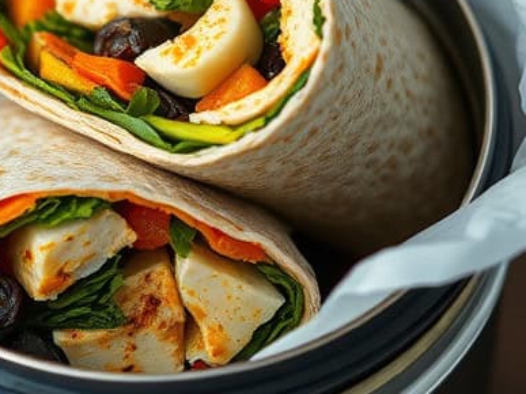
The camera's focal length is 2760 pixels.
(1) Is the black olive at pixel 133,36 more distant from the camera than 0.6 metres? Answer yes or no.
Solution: No.
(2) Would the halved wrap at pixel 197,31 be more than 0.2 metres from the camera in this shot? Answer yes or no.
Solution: Yes.
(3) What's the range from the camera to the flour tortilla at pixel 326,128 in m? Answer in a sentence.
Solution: From the lens, the flour tortilla at pixel 326,128 is about 0.359 metres away.
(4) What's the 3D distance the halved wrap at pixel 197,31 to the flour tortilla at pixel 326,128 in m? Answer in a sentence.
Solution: Measured in 3D, the distance from the halved wrap at pixel 197,31 to the flour tortilla at pixel 326,128 is 0.021 metres.
